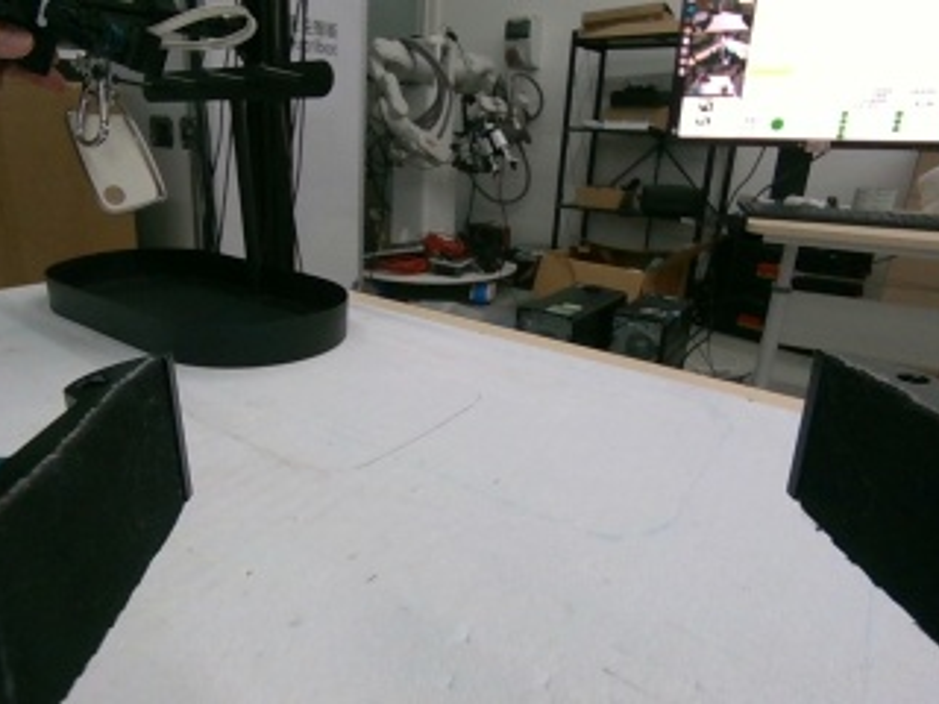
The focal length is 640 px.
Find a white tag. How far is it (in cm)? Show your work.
Pixel: (118, 165)
Edge pixels: (87, 168), (144, 144)
Apparent size = √((144 − 87)² + (168 − 144)²) = 62 px
Physical size ≈ 3.7 cm
Depth = focal length × physical size / apparent size = 640 × 3.7 / 62 = 38.2 cm
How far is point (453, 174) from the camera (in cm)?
336.7
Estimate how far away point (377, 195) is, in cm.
319.9
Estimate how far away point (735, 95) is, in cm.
151.6
